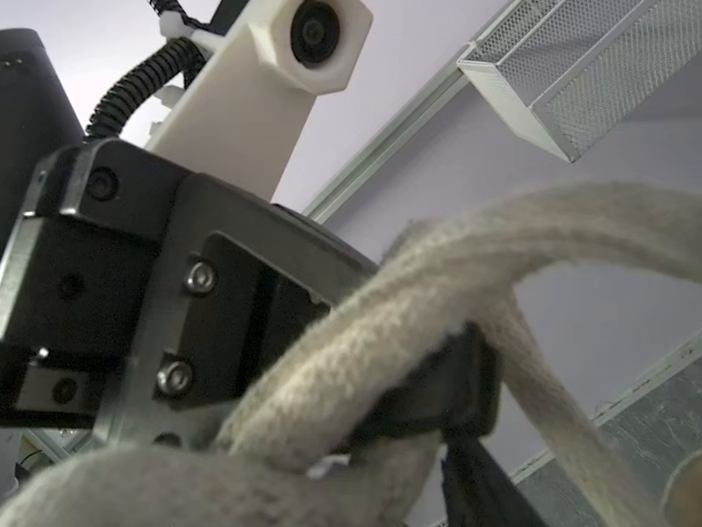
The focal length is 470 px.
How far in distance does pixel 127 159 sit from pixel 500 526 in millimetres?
102

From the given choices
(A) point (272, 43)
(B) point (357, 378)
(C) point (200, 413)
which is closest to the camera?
(B) point (357, 378)

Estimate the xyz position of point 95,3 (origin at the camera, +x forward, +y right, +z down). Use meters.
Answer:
(0.510, -0.311, -0.294)

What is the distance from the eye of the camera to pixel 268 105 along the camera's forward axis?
14.6cm

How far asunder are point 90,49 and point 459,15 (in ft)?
1.459

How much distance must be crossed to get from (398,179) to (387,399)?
0.491 metres

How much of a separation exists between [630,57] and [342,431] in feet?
1.267

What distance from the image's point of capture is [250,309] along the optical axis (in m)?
0.122

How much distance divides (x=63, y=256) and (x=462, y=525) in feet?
0.323

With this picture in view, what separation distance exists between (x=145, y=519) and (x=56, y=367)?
67 millimetres

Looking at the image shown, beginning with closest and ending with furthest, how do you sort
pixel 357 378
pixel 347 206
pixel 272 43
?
1. pixel 357 378
2. pixel 272 43
3. pixel 347 206

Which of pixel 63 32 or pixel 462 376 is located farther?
pixel 63 32

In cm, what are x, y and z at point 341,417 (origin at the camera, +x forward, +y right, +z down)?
(8.0, -0.2, 2.3)

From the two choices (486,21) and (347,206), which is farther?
(347,206)

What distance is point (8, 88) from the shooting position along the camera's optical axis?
0.150m

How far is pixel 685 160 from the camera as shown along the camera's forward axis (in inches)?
21.40

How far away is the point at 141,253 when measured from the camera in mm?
117

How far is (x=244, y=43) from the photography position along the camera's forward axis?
13.4 cm

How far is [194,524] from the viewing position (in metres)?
0.067

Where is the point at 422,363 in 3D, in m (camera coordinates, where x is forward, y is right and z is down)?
(0.082, 0.011, 0.015)

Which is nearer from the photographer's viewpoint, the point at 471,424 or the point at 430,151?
the point at 471,424

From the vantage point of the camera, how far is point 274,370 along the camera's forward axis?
0.272 ft

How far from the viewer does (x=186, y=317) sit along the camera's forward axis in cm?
10.9
